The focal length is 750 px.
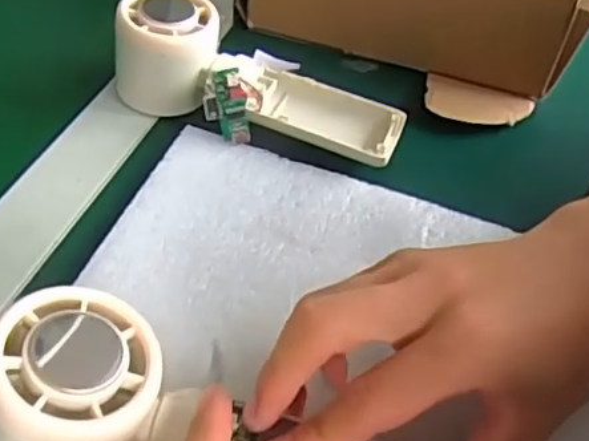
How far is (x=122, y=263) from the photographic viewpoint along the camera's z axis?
13.13 inches

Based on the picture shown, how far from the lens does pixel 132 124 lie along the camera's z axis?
0.415m

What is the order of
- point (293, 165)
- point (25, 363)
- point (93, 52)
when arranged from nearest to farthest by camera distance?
point (25, 363) → point (293, 165) → point (93, 52)

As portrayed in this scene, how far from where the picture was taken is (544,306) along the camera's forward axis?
10.02 inches

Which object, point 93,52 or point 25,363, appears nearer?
point 25,363

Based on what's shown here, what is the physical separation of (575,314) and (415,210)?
131 millimetres

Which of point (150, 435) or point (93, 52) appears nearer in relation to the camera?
point (150, 435)

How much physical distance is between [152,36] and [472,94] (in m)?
0.205

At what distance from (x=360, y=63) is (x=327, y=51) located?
0.075ft

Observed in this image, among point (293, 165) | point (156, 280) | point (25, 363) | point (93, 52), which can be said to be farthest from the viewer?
point (93, 52)

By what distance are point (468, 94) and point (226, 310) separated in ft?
0.758

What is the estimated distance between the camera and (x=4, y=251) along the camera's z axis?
0.341m

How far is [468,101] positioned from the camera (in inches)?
18.31

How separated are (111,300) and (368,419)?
93 mm

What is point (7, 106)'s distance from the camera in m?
0.745

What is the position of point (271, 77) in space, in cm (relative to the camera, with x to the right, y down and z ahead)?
(-1.4, -8.2, 42.5)

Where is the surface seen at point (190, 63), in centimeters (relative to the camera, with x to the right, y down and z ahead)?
(-5.8, -8.7, 40.3)

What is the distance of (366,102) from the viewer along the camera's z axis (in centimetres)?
41.7

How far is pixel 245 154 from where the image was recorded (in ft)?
1.297

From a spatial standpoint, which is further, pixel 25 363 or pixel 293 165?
pixel 293 165

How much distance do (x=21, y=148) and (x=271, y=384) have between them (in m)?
0.614

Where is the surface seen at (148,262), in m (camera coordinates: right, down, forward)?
(-0.067, 0.018, 0.337)

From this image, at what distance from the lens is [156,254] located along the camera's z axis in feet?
1.120
